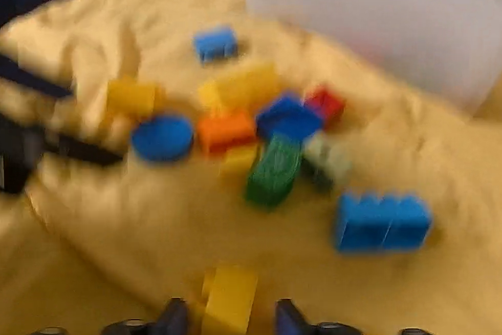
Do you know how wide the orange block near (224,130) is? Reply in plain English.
Roughly 3.3 cm.
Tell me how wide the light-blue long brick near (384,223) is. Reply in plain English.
Approximately 2.8 cm.
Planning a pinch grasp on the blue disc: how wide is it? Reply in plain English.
I'd estimate 3.6 cm.
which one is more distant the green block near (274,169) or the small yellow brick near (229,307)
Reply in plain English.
It's the green block.
